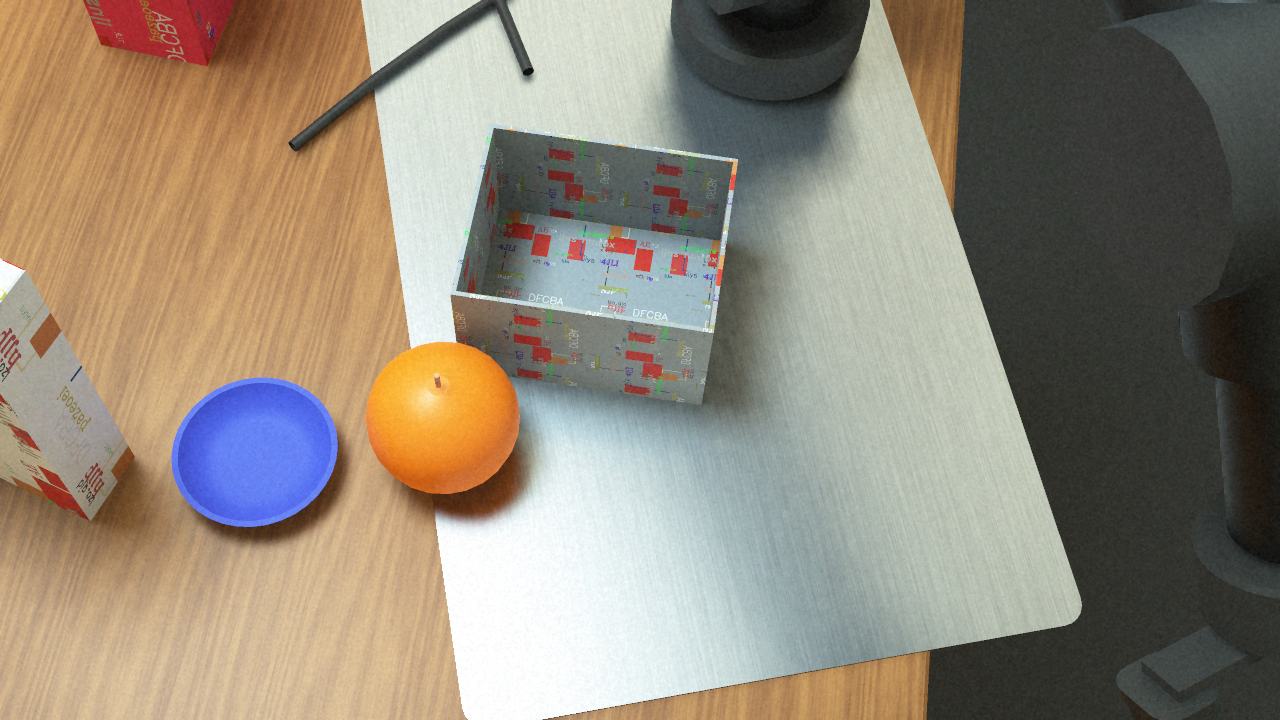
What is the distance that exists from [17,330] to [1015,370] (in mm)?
1103

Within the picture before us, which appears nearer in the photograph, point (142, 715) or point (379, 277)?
point (142, 715)

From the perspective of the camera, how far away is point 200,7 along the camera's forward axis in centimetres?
85.2

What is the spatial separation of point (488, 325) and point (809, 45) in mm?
249

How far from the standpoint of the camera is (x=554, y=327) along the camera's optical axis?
74.5cm

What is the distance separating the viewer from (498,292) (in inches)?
32.13

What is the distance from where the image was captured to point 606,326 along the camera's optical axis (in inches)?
29.01

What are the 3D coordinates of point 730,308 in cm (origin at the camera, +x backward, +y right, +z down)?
(-82.1, 4.7, -2.7)

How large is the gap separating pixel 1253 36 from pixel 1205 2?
0.023 meters

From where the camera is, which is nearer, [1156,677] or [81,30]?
[1156,677]

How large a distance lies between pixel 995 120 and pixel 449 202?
3.218 ft

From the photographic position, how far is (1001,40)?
1.734m

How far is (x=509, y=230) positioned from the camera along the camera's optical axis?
834mm

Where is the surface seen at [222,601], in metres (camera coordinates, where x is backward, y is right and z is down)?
(-0.738, -0.194, 0.112)

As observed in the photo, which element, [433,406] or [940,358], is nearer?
[433,406]

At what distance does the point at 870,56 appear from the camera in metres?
0.902

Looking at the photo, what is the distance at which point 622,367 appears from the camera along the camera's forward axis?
0.771 metres
